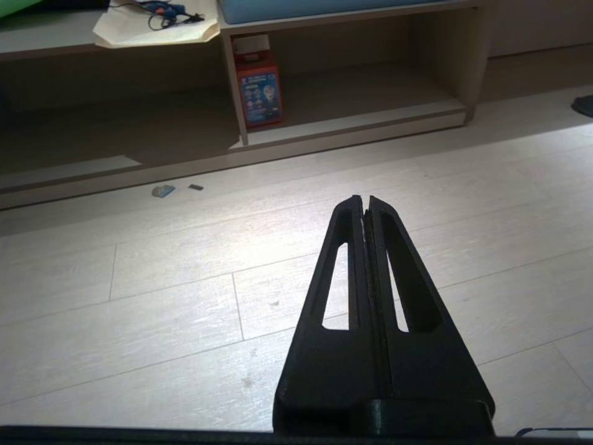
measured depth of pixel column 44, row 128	1.42 meters
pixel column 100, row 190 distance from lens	1.27 meters
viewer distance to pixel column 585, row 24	1.85 meters
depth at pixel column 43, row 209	1.23 meters
